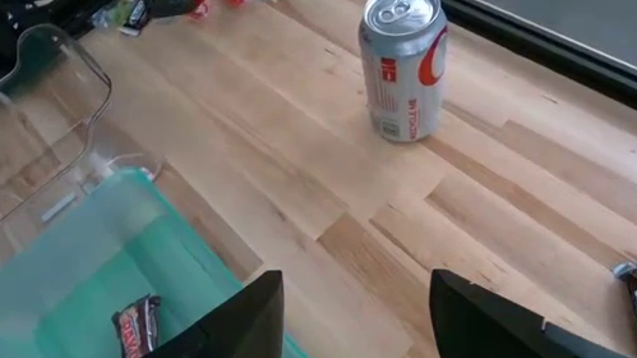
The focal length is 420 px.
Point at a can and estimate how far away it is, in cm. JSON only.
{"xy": [401, 30], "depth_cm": 28.6}
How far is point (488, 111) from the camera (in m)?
0.389
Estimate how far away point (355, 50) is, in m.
0.456
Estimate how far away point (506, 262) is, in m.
0.326
